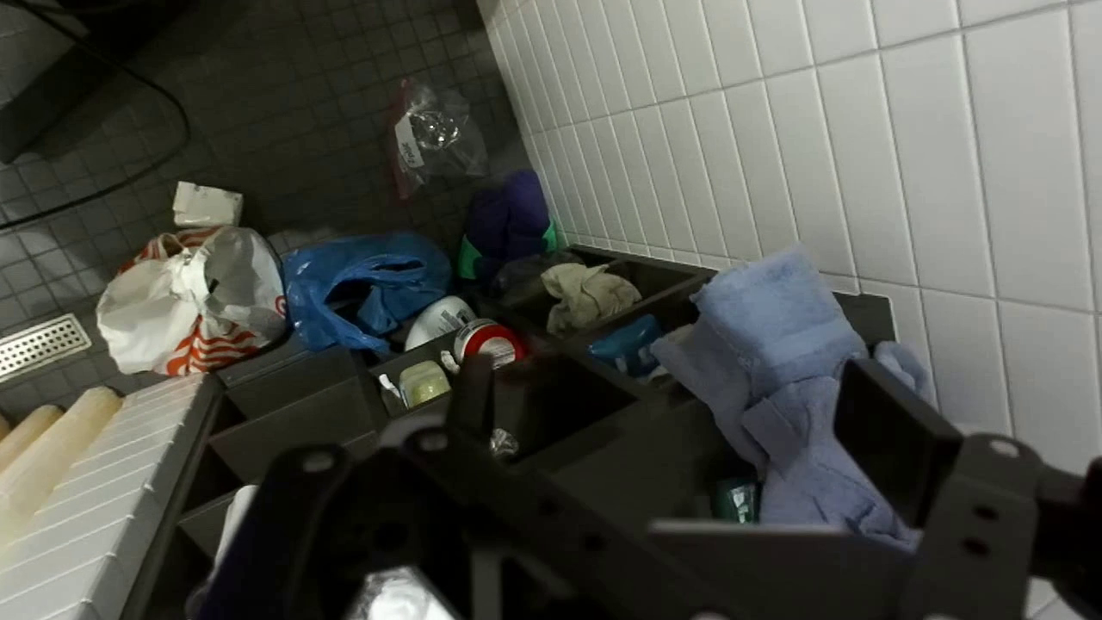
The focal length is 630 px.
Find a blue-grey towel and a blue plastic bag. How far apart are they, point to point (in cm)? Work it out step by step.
Blue-grey towel: at (767, 304), depth ≈ 62.3 cm
Blue plastic bag: at (392, 263), depth ≈ 116.9 cm
Offset in the image plane ≈ 51.4 cm
Depth offset = 116.9 - 62.3 = 54.6 cm
Distance = sqrt(offset in the image plane^2 + depth offset^2) = sqrt(51.4^2 + 54.6^2) = 75.0 cm
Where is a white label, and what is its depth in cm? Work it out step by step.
Position in the image: (403, 130)
Edges: (399, 120), (414, 167)
Size in the image = sqrt((414 - 399)^2 + (167 - 120)^2) = 49 px
Real size ≈ 9.6 cm
Depth = focal length * real size / size in the image = 630 * 9.6 / 49 = 123.4 cm
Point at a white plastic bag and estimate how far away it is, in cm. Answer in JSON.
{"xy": [182, 282], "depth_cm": 93.4}
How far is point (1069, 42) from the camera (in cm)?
42.6
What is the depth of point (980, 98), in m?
0.492
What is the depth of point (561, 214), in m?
1.403
